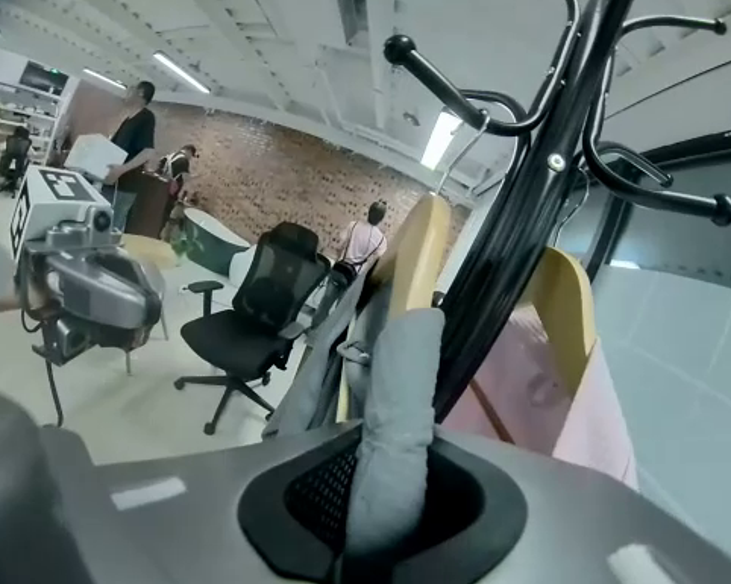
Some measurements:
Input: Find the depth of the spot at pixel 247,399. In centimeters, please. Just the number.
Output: 142.0
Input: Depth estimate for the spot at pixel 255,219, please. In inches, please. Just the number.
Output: 142.6
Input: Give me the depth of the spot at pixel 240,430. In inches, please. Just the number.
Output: 46.6
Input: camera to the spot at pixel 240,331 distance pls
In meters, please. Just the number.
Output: 1.302
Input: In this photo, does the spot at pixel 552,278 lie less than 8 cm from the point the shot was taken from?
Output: no
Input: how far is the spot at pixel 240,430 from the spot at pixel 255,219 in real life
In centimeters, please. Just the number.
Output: 334.2
